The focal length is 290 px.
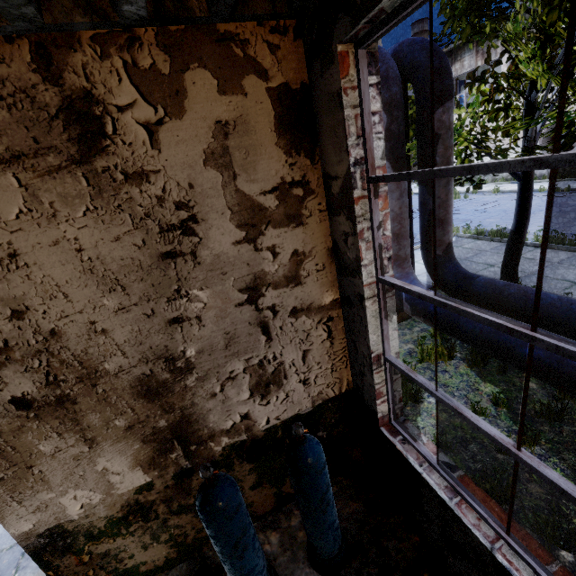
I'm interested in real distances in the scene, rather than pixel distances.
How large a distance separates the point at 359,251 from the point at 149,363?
190cm

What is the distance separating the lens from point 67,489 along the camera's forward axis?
2.37m

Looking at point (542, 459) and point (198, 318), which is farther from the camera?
point (542, 459)

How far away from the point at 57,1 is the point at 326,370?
10.6 feet

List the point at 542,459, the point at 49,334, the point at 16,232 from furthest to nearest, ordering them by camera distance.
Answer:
the point at 542,459
the point at 49,334
the point at 16,232

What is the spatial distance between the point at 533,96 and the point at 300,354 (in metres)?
5.50

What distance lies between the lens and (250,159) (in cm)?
218

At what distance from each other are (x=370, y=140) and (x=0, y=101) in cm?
221

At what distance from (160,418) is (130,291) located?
3.84 ft

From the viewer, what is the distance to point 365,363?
8.96 ft

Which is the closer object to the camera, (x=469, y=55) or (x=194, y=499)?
(x=194, y=499)

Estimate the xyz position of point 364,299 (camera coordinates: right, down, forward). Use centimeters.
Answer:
(64, 9, 238)

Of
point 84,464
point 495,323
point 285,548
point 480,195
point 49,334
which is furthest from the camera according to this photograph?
point 480,195

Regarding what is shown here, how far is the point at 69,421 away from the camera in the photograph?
7.32ft

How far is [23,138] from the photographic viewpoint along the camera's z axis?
1697 mm

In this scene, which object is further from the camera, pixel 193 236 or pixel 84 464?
pixel 84 464

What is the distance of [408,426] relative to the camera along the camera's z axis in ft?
9.35

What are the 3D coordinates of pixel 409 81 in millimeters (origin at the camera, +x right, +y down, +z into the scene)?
(2116, -3583, 4996)

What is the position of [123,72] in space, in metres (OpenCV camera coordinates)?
(-1.01, -1.33, 1.78)

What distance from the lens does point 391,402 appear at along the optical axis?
2797mm

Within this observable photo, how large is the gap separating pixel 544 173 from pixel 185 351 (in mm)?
25411

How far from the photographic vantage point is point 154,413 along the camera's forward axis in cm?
246

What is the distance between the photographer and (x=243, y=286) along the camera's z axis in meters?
2.43
